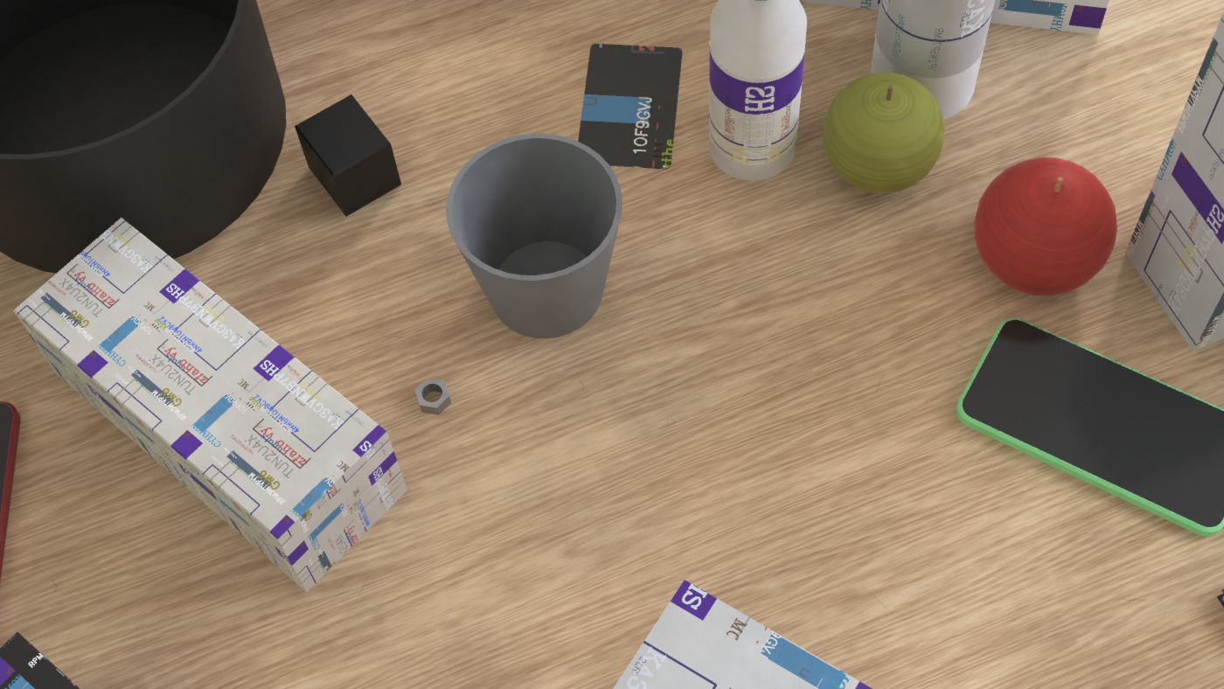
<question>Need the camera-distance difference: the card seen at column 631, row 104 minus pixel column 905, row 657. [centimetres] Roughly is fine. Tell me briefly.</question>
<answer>About 17 centimetres further away.</answer>
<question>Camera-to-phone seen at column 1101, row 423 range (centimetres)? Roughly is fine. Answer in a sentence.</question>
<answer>The camera is 87 centimetres from the phone seen at column 1101, row 423.</answer>
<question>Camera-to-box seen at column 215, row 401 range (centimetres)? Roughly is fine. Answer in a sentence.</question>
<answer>It's 82 centimetres away.</answer>
